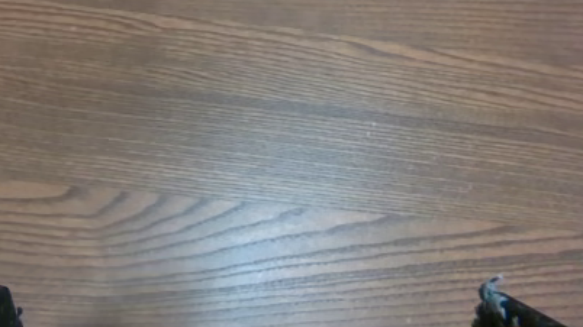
### Camera distance of point (x=205, y=268)?
14.1 in

### the depth at point (x=63, y=200)?
13.8 in

### How much distance lies between point (x=2, y=135) and point (x=358, y=272), point to point?
11.9 in

### Tell me the distance from the viewpoint to point (x=144, y=142).
14.7 in

### Measure the straight-line distance from point (x=100, y=83) to point (x=144, y=142).
2.5 in

### What's the depth of point (x=2, y=135) in this frame?
13.9 in

### Report the depth value at point (x=358, y=272).
15.1 in

